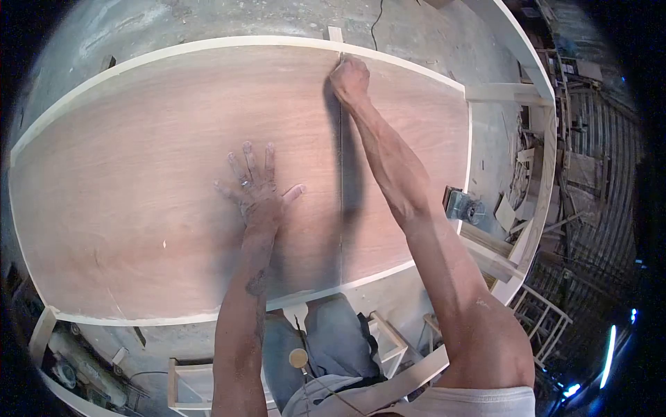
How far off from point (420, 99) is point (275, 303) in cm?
67.9

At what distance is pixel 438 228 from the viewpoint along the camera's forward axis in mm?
226

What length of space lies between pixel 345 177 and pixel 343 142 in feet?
0.255

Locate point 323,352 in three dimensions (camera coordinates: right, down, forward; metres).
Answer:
(-0.008, 0.361, 0.469)

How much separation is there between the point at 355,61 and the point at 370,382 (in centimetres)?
69.2

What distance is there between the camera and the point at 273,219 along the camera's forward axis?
0.356m

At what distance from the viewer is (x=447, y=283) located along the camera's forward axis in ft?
0.582

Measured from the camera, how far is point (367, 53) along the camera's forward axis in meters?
0.463

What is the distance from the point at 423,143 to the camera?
1.711ft

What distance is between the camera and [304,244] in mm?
479

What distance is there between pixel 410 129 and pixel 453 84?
33.1 cm

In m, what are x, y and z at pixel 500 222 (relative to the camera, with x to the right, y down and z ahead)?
(2.346, 0.117, 2.166)

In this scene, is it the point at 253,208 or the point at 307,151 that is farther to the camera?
the point at 307,151

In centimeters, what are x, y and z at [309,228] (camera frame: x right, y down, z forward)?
(-3.9, 3.4, 47.1)

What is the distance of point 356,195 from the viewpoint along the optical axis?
19.65 inches

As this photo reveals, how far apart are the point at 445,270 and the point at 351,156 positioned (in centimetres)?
33.8

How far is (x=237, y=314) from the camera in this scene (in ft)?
0.758

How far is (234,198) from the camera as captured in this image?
36.5 cm

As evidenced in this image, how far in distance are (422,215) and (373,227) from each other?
29.2 centimetres
